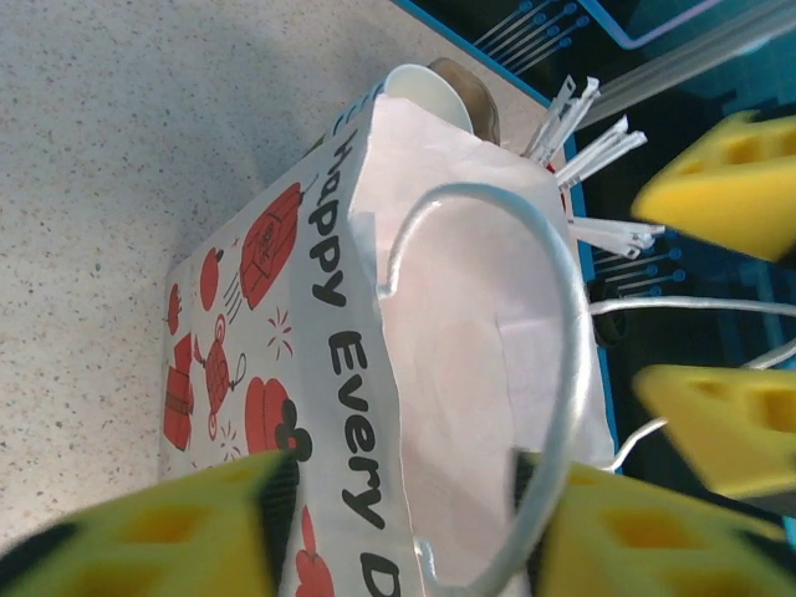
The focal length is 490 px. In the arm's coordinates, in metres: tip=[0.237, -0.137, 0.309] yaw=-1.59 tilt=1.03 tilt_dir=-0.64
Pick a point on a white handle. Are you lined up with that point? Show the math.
White handle: pixel (545, 488)
Going straight down, the gripper lands at: (75, 454)
Error right in the image ≈ 0.002 m
Error up in the image ≈ 0.000 m
Image right, in the arm's axes = (cos(yaw), sin(yaw)) = (cos(-1.59), sin(-1.59)) = (-0.019, -1.000)
Image up, in the arm's axes = (-sin(yaw), cos(yaw)) = (1.000, -0.019)
Move = error right × image right + error up × image up = 0.002 × (-0.019, -1.000) + 0.000 × (1.000, -0.019) = (0.000, -0.002) m
Target = tip + move = (0.237, -0.137) + (0.000, -0.002) = (0.237, -0.139) m
Length of the move = √(0.000² + (-0.002)²) = 0.002 m
Lined up (within 0.02 m)? 0.002 < 0.02, so yes
